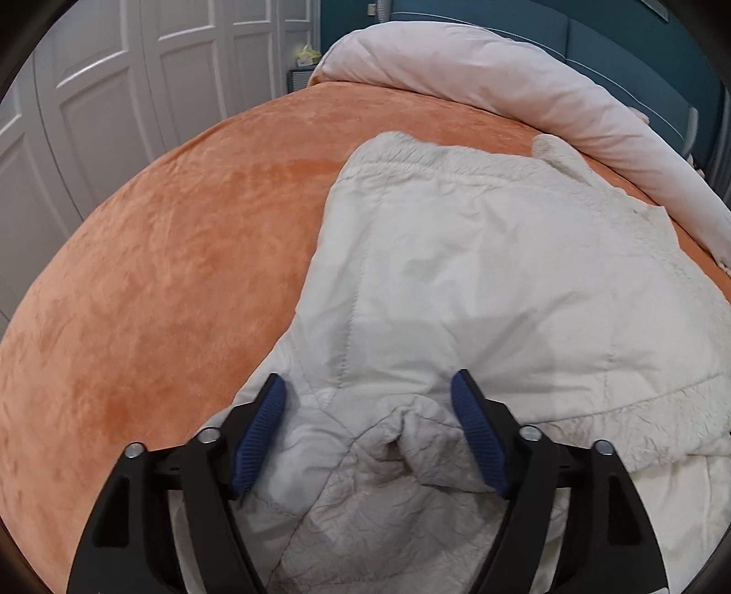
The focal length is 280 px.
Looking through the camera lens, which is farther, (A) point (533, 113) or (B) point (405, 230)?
(A) point (533, 113)

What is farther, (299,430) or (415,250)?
(415,250)

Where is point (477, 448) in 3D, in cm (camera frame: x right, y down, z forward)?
(3.4, 4.5, 7.7)

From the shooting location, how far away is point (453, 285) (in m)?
0.12

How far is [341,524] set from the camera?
7.8 centimetres

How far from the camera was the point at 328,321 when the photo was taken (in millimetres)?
113

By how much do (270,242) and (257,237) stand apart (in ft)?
0.04

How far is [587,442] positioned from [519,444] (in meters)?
0.06

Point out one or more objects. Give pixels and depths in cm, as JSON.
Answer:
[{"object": "coat", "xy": [480, 283], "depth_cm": 12.2}]

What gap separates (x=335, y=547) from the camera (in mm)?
73

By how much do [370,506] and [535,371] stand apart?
84 mm

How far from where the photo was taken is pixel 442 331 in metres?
0.11

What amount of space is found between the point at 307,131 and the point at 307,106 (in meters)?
0.15

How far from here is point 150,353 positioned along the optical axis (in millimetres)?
114

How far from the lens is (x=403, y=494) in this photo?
0.273 ft

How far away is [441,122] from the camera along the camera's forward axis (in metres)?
0.37

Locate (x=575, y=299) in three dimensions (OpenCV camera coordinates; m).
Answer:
(0.110, -0.004, 0.121)

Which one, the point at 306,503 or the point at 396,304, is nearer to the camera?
the point at 306,503
